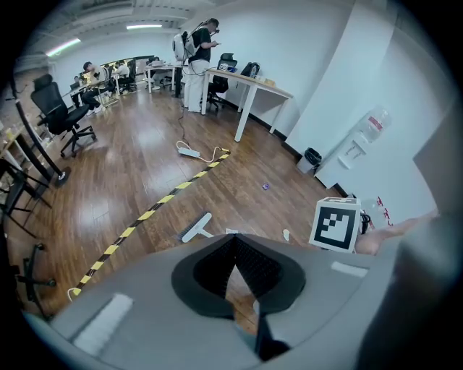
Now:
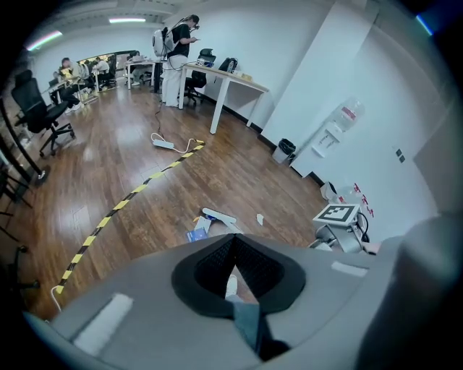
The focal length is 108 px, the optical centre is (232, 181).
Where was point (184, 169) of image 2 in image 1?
[211, 179]
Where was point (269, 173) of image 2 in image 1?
[294, 184]
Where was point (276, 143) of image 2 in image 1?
[302, 152]
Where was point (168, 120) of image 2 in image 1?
[192, 126]
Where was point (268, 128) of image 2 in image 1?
[292, 137]
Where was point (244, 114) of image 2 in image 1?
[267, 120]
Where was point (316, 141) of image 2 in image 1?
[342, 151]
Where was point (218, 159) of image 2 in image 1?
[244, 169]
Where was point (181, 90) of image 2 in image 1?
[203, 96]
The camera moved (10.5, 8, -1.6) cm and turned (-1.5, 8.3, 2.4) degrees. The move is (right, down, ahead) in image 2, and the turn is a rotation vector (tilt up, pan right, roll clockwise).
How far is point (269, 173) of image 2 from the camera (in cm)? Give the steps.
Same point in image 1: (294, 184)
Lens distortion: too large to triangulate
Depth by eye ≈ 129.3 cm
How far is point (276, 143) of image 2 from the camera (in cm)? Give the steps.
Same point in image 1: (302, 152)
Lens distortion: too large to triangulate
Depth by eye ≈ 165.3 cm
